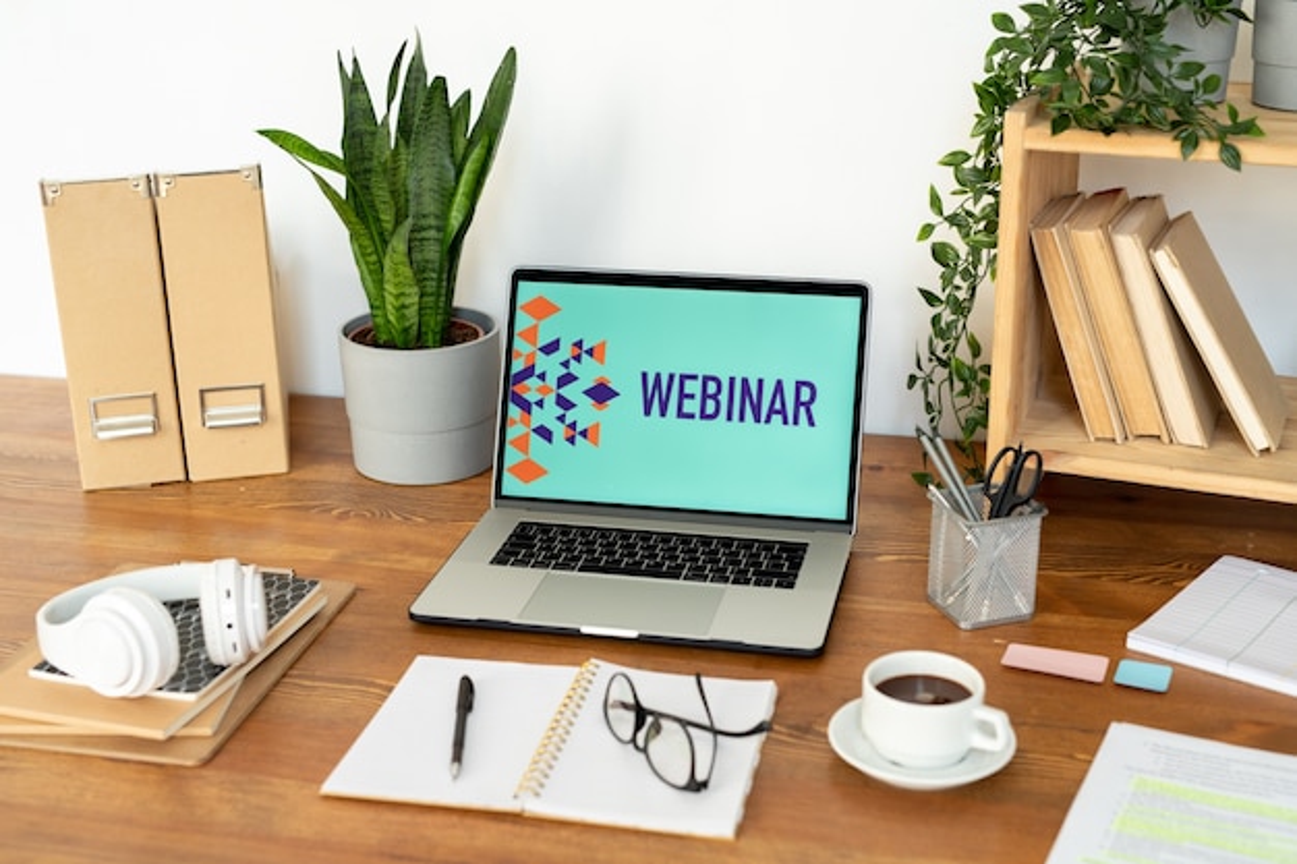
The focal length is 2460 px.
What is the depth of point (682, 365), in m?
2.199
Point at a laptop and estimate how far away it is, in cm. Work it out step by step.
Position in the image: (668, 463)
Endpoints: (415, 620), (867, 313)
Size in the image = sqrt((867 - 415)^2 + (620 - 313)^2) = 546 px
Physical size: about 48.5 cm
Depth = focal length * physical size / size in the image = 2460 * 48.5 / 546 = 218.5 cm
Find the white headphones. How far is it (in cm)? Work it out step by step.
Position in the image: (143, 628)
Endpoints: (40, 647), (264, 599)
Size in the image = sqrt((264 - 40)^2 + (647 - 599)^2) = 229 px
Physical size: about 17.6 cm
Depth = focal length * physical size / size in the image = 2460 * 17.6 / 229 = 189.1 cm
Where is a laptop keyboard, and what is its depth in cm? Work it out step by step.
Position in the image: (653, 556)
Endpoints: (500, 548), (798, 564)
Size in the image = sqrt((798 - 500)^2 + (564 - 548)^2) = 298 px
Physical size: about 26.0 cm
Depth = focal length * physical size / size in the image = 2460 * 26.0 / 298 = 214.6 cm
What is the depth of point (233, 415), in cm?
233.5
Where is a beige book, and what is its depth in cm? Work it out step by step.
Position in the image: (1163, 328)
Endpoints: (1132, 202), (1198, 446)
Size in the image = sqrt((1198 - 1132)^2 + (446 - 202)^2) = 253 px
Physical size: about 21.9 cm
Depth = focal length * physical size / size in the image = 2460 * 21.9 / 253 = 212.9 cm
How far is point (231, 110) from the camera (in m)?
2.520
